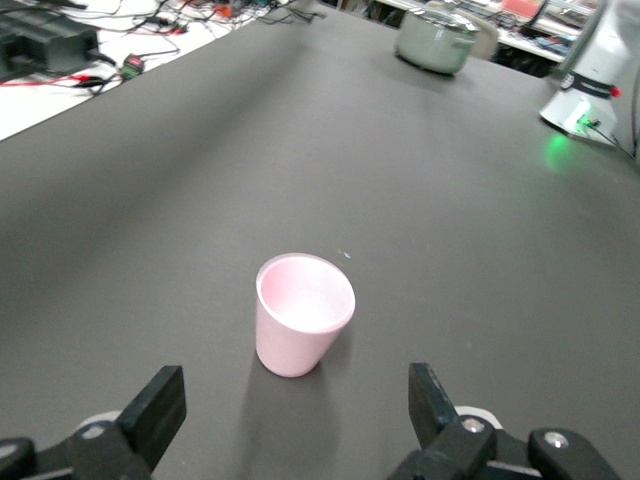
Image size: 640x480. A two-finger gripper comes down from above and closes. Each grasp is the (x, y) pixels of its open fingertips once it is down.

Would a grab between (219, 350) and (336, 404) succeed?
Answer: No

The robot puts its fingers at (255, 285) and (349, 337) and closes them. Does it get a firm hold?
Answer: Yes

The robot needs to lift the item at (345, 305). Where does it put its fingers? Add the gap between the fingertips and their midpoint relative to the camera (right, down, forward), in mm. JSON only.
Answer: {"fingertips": [[245, 296], [350, 332]], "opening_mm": 90, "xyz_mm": [-20, 57, 315]}

